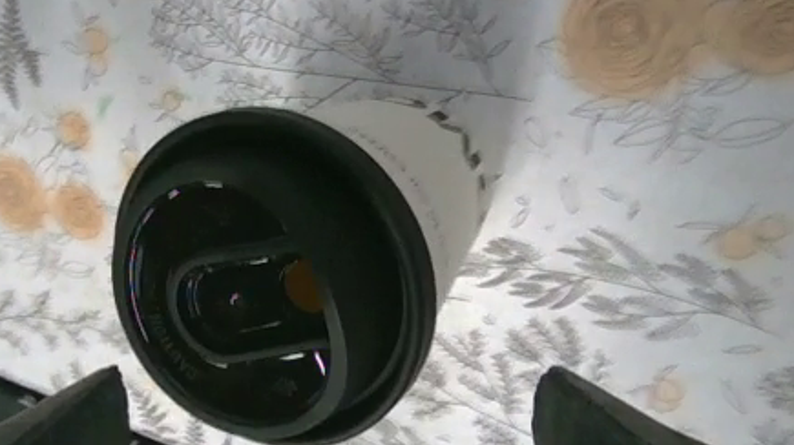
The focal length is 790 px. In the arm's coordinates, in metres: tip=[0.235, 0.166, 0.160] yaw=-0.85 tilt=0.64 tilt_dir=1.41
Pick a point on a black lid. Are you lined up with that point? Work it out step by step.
Black lid: at (271, 281)
Where the gripper would land, going straight down: (408, 298)
Gap right in the image ≈ -0.029 m
Gap up in the image ≈ 0.004 m
Image right, in the arm's axes = (cos(yaw), sin(yaw)) = (cos(-0.85), sin(-0.85)) = (0.660, -0.751)
Image up, in the arm's axes = (-sin(yaw), cos(yaw)) = (0.751, 0.660)
Move = gap right × image right + gap up × image up = -0.029 × (0.660, -0.751) + 0.004 × (0.751, 0.660) = (-0.016, 0.024) m
New position = tip + move = (0.235, 0.166) + (-0.016, 0.024) = (0.219, 0.190) m
Distance to move = √((-0.016)² + 0.024²) = 0.029 m
Lined up (within 0.02 m)? 0.029 ≥ 0.02, so no
